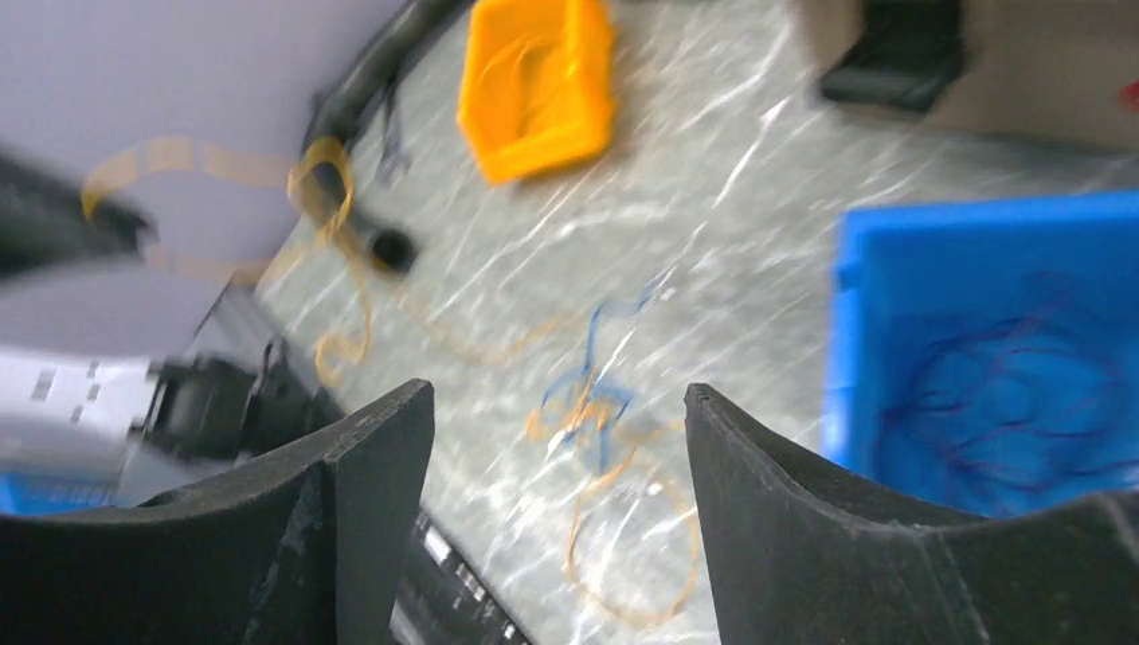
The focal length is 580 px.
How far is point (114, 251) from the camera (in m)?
0.172
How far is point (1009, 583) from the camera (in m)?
0.041
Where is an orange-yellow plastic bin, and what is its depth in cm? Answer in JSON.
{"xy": [535, 101], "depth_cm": 58.7}
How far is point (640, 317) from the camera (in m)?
0.447
